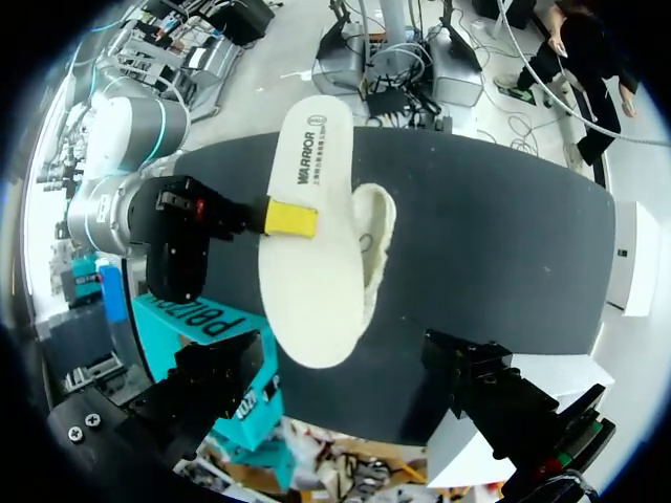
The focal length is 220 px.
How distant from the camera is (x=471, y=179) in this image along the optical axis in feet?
0.994

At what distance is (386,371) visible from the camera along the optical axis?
14.97 inches

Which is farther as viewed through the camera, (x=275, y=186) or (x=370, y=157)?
(x=370, y=157)

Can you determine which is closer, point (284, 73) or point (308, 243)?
point (308, 243)

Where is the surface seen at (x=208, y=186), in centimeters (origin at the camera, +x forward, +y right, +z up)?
(44.5, -32.3, 17.3)

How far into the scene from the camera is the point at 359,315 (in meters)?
0.171

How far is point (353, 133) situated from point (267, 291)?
31.1 centimetres

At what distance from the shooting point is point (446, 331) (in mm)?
342

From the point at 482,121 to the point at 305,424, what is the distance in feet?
7.295

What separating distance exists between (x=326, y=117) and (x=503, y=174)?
0.312 metres

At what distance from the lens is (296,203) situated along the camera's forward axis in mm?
170

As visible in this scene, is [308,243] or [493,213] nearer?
[308,243]

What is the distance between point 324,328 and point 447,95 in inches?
44.47

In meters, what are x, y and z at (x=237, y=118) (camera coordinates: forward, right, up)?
(1.253, -0.762, 1.011)

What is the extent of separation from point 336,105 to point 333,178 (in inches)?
2.98

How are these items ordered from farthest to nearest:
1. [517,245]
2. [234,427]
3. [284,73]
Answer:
[284,73] → [234,427] → [517,245]

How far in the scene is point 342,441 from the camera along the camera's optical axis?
1.210 meters

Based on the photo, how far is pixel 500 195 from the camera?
291 millimetres

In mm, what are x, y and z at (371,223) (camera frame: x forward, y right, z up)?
(340, 46, 52)

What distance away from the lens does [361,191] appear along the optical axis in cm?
30.7

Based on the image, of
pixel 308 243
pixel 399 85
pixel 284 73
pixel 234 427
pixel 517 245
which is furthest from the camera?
pixel 284 73

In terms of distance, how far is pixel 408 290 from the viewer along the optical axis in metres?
0.353

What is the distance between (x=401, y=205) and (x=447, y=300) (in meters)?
0.174
